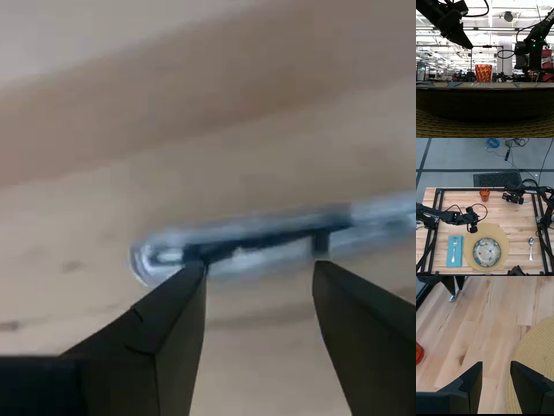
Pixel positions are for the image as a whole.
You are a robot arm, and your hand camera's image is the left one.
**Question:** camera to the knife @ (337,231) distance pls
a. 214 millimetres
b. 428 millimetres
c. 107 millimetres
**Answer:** c

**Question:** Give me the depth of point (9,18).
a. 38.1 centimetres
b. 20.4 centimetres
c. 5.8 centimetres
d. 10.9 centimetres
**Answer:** d

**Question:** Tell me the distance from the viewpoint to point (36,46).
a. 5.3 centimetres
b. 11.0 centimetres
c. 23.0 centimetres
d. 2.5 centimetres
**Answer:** b

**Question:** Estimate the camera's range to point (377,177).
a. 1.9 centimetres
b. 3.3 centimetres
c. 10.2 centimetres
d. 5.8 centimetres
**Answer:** c

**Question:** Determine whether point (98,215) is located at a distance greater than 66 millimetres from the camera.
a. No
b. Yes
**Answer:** b

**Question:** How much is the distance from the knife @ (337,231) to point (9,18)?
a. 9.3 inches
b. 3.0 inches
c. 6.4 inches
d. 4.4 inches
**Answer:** d

